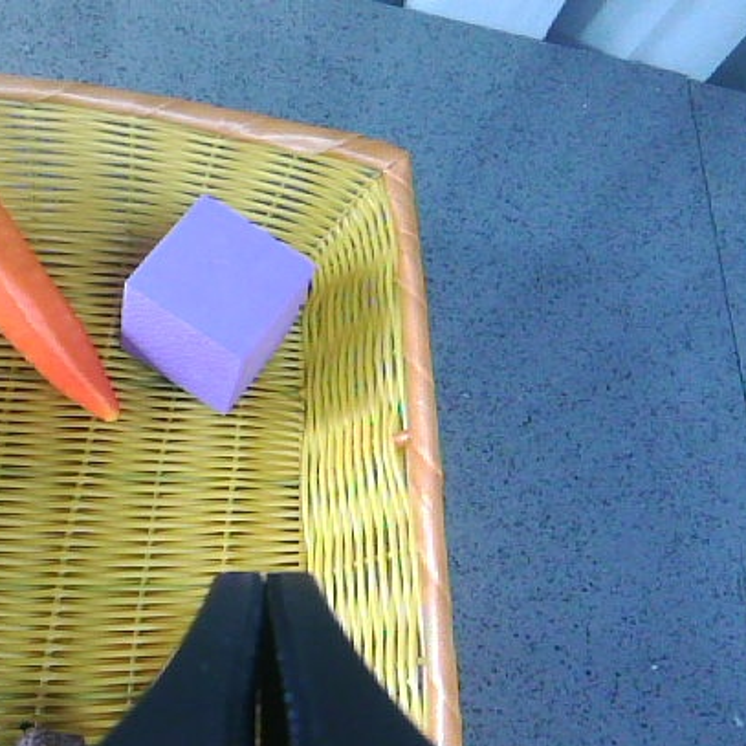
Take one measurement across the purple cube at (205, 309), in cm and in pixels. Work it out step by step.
Physical span: about 7.7 cm
Edges: (163, 373), (260, 228)
Apparent span = sqrt((260 - 163)^2 + (373 - 228)^2) = 174 px
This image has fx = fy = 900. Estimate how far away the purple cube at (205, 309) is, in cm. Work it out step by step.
Depth = focal length * physical span / apparent span = 900 * 7.7 / 174 = 39.8 cm
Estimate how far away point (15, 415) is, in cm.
39.6
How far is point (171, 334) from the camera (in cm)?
37.8
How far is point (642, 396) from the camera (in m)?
0.49
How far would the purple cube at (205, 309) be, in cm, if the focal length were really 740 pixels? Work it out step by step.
Depth = focal length * physical span / apparent span = 740 * 7.7 / 174 = 32.7 cm
